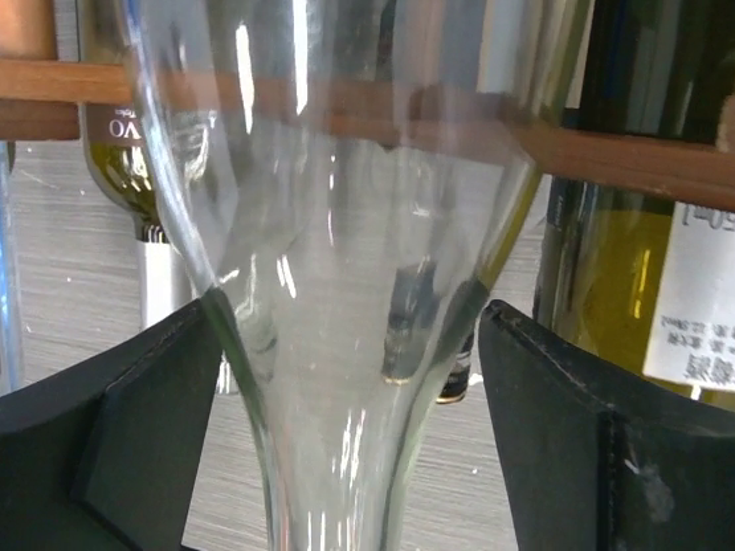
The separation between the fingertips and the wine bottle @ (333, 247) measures 3 cm.
